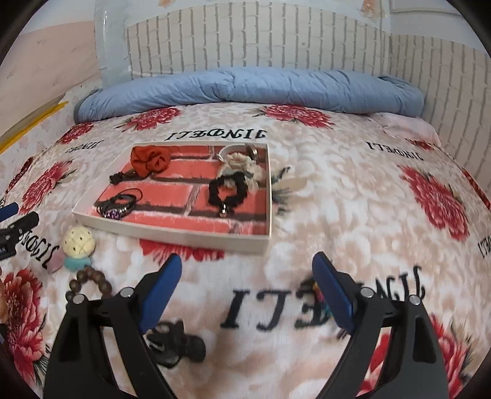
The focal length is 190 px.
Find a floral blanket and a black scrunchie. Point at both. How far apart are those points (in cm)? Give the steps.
Floral blanket: at (396, 215), depth: about 26.2 cm
Black scrunchie: at (232, 201), depth: about 27.9 cm
Gap across the image: about 29.3 cm
Depth gap = 27.9 - 26.2 = 1.7 cm
Distance = sqrt(gap across the image^2 + depth gap^2) = sqrt(29.3^2 + 1.7^2) = 29.3 cm
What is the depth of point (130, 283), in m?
0.186
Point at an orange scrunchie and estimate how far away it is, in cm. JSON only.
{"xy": [149, 158], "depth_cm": 31.9}
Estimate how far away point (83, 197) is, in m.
0.250
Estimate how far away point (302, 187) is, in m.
0.320
